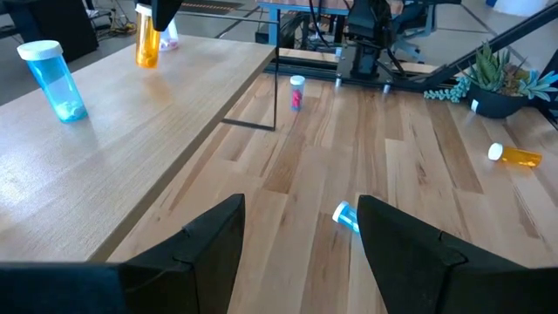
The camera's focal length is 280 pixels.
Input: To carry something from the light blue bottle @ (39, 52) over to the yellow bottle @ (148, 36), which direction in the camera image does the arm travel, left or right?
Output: Right.
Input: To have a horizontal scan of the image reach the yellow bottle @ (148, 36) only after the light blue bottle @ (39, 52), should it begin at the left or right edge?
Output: Left.
